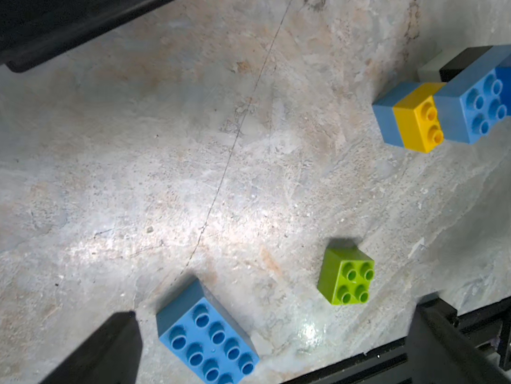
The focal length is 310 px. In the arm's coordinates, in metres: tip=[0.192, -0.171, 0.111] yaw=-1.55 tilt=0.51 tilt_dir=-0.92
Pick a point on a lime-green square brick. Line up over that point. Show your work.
Lime-green square brick: at (348, 267)
Going straight down, the gripper lands at: (201, 208)
Offset right in the picture ≈ 0.094 m
Offset up in the picture ≈ -0.047 m
Picture right, in the arm's axes = (cos(yaw), sin(yaw)) = (cos(-1.55), sin(-1.55)) = (0.021, -1.000)
Picture up, in the arm's axes = (-sin(yaw), cos(yaw)) = (1.000, 0.021)
Move = offset right × picture right + offset up × picture up = 0.094 × (0.021, -1.000) + (-0.047) × (1.000, 0.021) = (-0.045, -0.095) m
New position = tip + move = (0.192, -0.171) + (-0.045, -0.095) = (0.147, -0.266) m
Length of the move = √((-0.045)² + (-0.095)²) = 0.105 m
Lined up before moving (within 0.02 m)? 0.105 ≥ 0.02, so no
